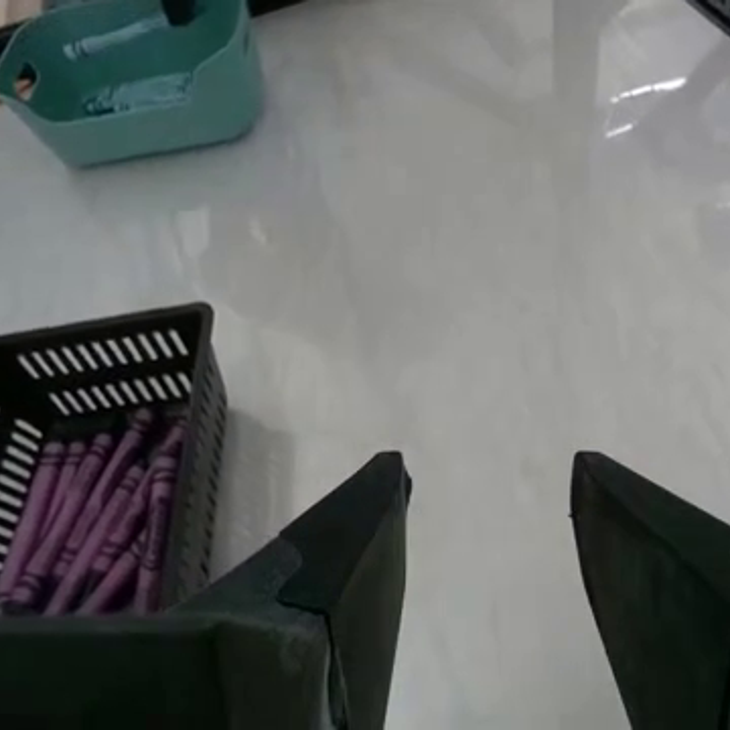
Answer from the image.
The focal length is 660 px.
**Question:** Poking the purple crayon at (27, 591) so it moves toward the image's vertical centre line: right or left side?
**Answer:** left

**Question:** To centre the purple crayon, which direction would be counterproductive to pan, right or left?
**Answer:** right

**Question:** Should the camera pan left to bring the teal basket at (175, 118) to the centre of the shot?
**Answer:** yes

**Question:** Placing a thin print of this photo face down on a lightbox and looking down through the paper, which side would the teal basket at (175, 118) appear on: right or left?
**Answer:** right

